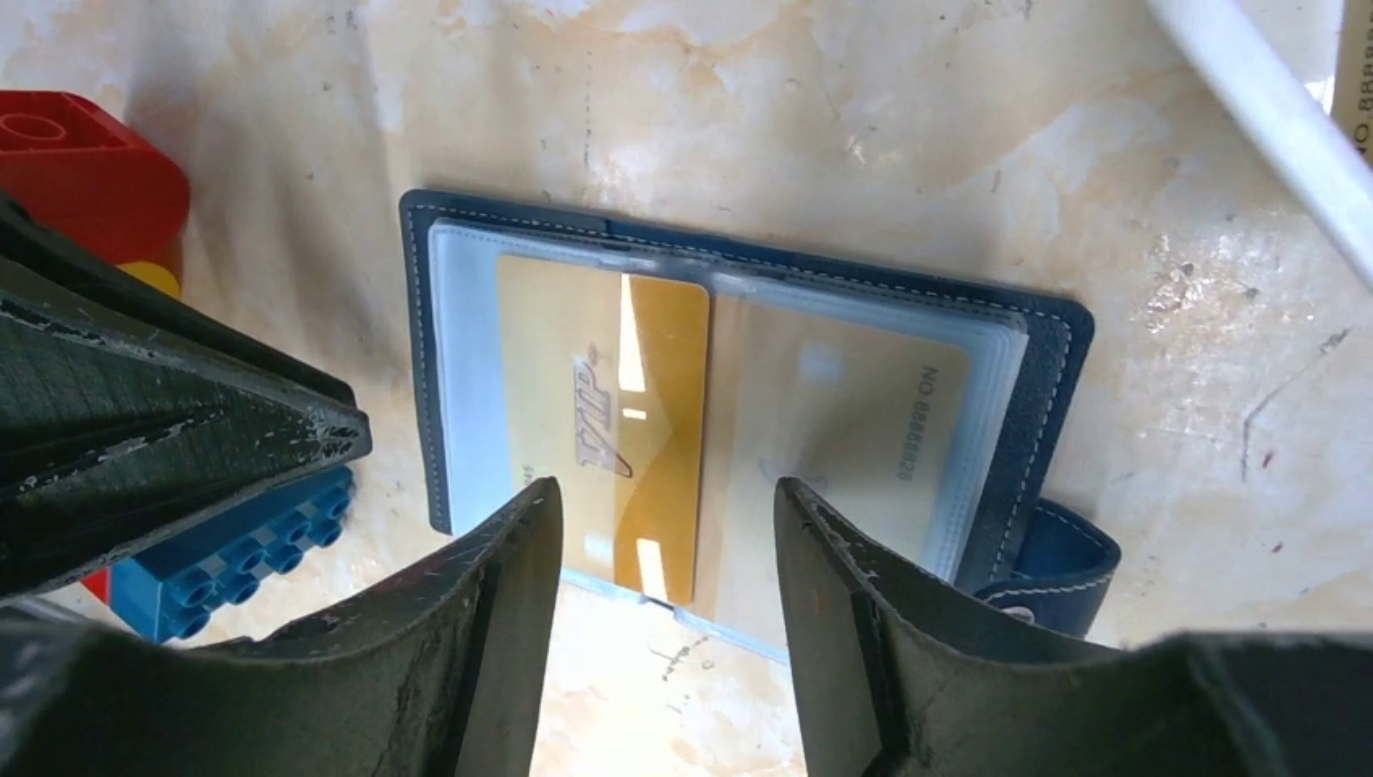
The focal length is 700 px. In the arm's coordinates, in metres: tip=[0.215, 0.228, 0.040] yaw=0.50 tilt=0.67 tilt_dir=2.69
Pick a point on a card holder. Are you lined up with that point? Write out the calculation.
Card holder: at (1003, 543)
Where the gripper would land if it went straight down: (703, 455)
Error right in the image ≈ 0.067 m
Error up in the image ≈ -0.009 m
Image right, in the arm's axes = (cos(yaw), sin(yaw)) = (cos(0.50), sin(0.50)) = (0.878, 0.479)
Image up, in the arm's axes = (-sin(yaw), cos(yaw)) = (-0.479, 0.878)
Move = error right × image right + error up × image up = 0.067 × (0.878, 0.479) + (-0.009) × (-0.479, 0.878) = (0.063, 0.024) m
Goal = tip + move = (0.215, 0.228) + (0.063, 0.024) = (0.278, 0.252) m
Distance to move = √(0.063² + 0.024²) = 0.067 m
Lined up (within 0.02 m)? 0.067 ≥ 0.02, so no
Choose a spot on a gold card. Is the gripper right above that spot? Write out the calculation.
Gold card: at (603, 327)
Where the gripper would land if it went straight down: (703, 455)
Error right in the image ≈ -0.024 m
Error up in the image ≈ 0.028 m
Image right, in the arm's axes = (cos(yaw), sin(yaw)) = (cos(0.50), sin(0.50)) = (0.878, 0.479)
Image up, in the arm's axes = (-sin(yaw), cos(yaw)) = (-0.479, 0.878)
Move = error right × image right + error up × image up = -0.024 × (0.878, 0.479) + 0.028 × (-0.479, 0.878) = (-0.034, 0.013) m
Goal = tip + move = (0.215, 0.228) + (-0.034, 0.013) = (0.181, 0.241) m
Distance to move = √((-0.034)² + 0.013²) = 0.036 m
Lined up (within 0.02 m)? 0.036 ≥ 0.02, so no
